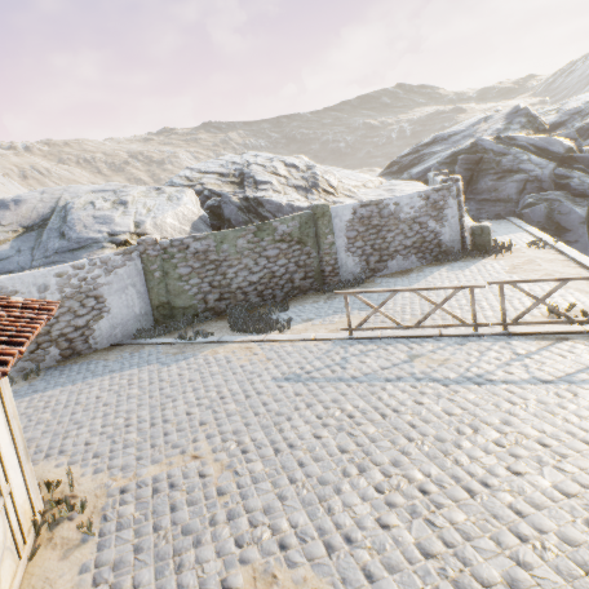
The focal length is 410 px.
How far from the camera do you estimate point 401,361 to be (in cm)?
968

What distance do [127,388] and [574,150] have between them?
88.6 feet

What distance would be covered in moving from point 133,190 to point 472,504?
674 inches

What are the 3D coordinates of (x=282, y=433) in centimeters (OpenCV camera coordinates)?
(-27, 239, 765)

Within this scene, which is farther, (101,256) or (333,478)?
(101,256)

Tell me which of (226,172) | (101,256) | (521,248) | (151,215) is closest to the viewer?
(101,256)

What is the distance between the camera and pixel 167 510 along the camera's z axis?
619cm

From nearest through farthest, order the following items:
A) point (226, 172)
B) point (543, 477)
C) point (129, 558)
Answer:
point (129, 558) → point (543, 477) → point (226, 172)

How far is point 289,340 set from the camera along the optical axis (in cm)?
1159

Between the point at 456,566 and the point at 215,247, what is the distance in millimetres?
11122

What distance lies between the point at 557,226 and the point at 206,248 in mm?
18457

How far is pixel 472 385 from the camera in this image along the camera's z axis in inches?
330

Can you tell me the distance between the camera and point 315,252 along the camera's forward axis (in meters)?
15.5

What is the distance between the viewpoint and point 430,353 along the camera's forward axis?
985cm

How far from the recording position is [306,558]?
5.28 meters

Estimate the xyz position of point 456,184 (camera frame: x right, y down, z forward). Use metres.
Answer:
(6.40, -4.52, 16.98)

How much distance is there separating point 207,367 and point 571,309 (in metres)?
9.00

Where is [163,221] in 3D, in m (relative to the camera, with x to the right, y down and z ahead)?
(-5.20, -2.91, 15.58)

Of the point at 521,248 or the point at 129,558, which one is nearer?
the point at 129,558

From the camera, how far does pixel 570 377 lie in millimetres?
8251

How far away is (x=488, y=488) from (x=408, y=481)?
0.97m

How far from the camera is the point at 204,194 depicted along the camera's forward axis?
20.9 m

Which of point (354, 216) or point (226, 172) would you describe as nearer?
point (354, 216)
